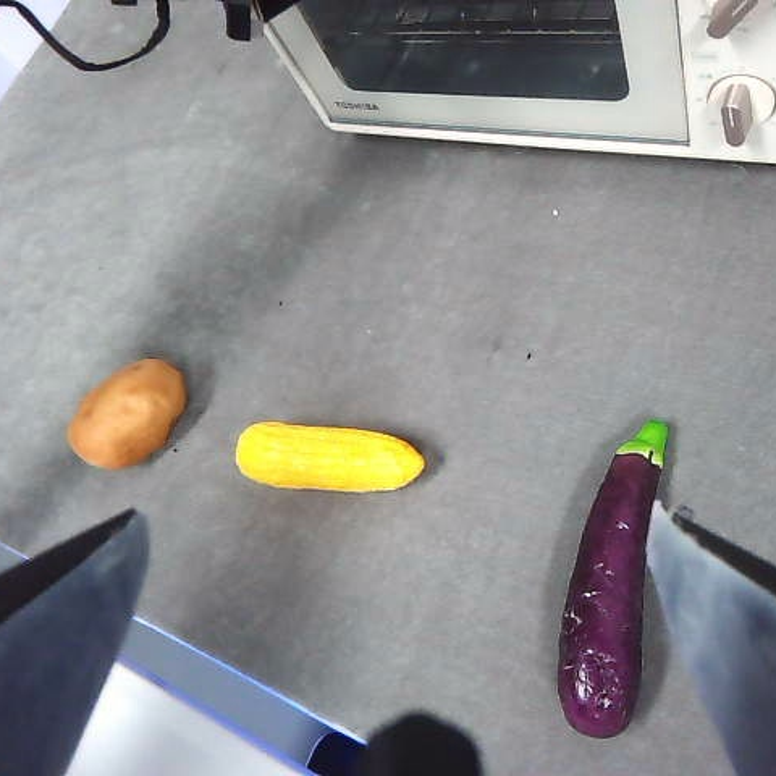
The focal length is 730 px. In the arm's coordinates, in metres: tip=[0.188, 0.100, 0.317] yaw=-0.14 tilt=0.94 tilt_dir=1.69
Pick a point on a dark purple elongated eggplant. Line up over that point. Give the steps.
Dark purple elongated eggplant: pixel (616, 573)
Going straight down, the gripper lands at: (593, 725)
Offset right in the picture ≈ 0.021 m
Offset up in the picture ≈ 0.068 m
Picture right, in the arm's axes = (cos(yaw), sin(yaw)) = (cos(-0.14), sin(-0.14)) = (0.990, -0.140)
Picture up, in the arm's axes = (-sin(yaw), cos(yaw)) = (0.140, 0.990)
Move = offset right × picture right + offset up × picture up = 0.021 × (0.990, -0.140) + 0.068 × (0.140, 0.990) = (0.030, 0.064) m
Target = tip + move = (0.188, 0.100) + (0.030, 0.064) = (0.218, 0.164) m
Length of the move = √(0.030² + 0.064²) = 0.071 m
Already lined up (within 0.02 m)? 0.071 ≥ 0.02, so no
